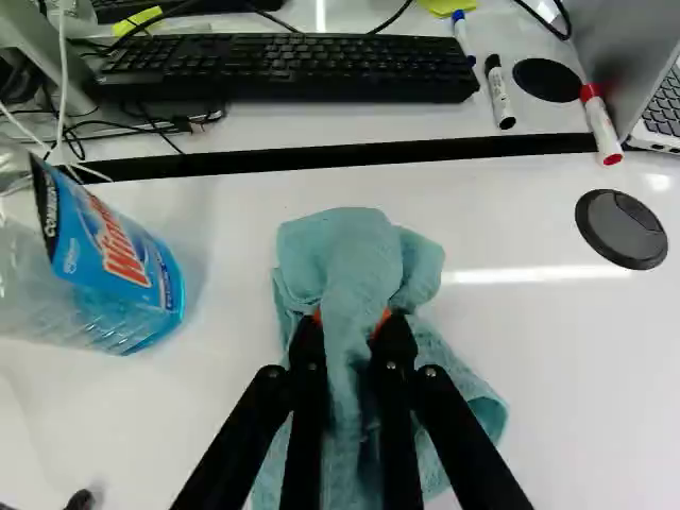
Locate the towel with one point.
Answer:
[356, 255]

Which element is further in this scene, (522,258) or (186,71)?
(186,71)

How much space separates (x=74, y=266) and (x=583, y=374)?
0.339 meters

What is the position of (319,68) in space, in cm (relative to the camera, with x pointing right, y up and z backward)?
(-3.4, 22.4, -28.8)

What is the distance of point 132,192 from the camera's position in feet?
0.860

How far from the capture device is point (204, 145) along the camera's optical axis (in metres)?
0.281

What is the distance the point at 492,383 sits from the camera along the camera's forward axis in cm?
19.1

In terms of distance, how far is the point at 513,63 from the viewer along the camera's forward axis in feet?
1.104

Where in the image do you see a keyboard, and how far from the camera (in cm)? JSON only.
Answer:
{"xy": [288, 69], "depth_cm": 28.6}

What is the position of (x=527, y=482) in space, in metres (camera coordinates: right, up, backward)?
(0.121, -0.147, -0.166)

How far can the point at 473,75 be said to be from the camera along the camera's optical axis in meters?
0.291

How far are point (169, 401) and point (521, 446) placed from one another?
256mm

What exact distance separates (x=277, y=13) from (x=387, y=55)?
0.229 metres

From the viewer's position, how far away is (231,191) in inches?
10.31

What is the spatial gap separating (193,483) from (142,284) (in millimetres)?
136

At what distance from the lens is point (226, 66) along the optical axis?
285 millimetres

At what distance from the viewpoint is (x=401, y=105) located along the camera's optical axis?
30.4 cm

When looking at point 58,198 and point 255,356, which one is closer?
point 58,198

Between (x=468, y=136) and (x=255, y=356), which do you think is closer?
(x=255, y=356)
